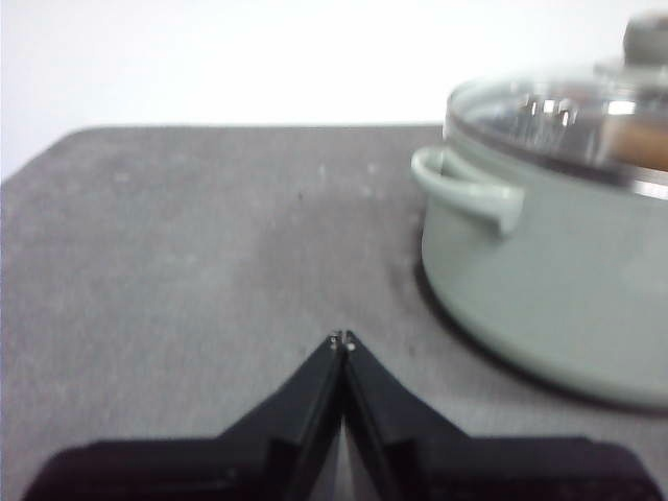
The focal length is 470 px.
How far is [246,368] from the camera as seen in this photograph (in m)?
0.300

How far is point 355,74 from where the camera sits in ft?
2.483

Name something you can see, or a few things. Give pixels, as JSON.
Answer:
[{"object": "corn", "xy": [639, 144]}]

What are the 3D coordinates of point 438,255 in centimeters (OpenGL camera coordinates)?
(6.5, -0.3, -31.6)

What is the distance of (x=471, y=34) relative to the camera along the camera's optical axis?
740 millimetres

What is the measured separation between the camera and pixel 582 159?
0.726 feet

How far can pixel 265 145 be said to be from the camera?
688 mm

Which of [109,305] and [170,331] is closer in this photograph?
[170,331]

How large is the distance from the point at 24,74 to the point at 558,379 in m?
0.799

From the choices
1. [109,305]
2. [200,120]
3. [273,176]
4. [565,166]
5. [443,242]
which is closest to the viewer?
[565,166]

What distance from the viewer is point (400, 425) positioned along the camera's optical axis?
0.082 metres

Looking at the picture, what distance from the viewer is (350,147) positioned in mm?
678

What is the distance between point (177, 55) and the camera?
0.714m

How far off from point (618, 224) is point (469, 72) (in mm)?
626

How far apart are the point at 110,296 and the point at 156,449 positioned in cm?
34.3

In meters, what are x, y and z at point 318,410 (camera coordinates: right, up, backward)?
(-0.004, -0.030, -0.088)

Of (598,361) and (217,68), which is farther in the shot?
(217,68)

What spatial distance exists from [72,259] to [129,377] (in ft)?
0.558
